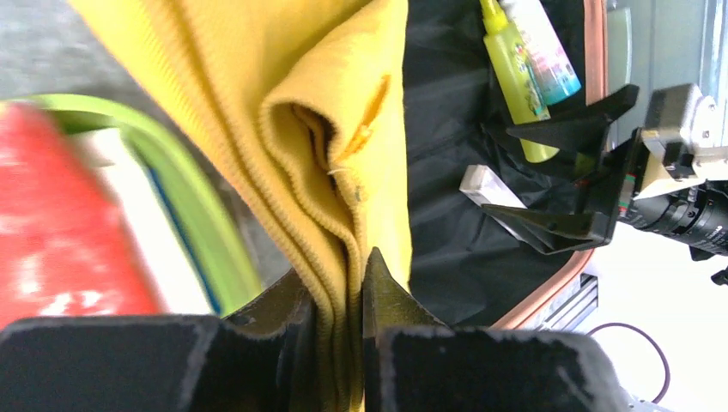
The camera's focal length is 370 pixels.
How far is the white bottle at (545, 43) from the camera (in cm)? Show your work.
Physical size ~ 3.7 cm
Edges: (527, 52), (557, 38)
Size in the image = sqrt((557 - 527)**2 + (52 - 38)**2) = 33 px
Depth = focal length * physical size / size in the image = 370 * 3.7 / 33 = 41.5 cm
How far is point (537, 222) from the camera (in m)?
0.33
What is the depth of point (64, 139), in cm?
19.6
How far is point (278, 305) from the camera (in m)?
0.08
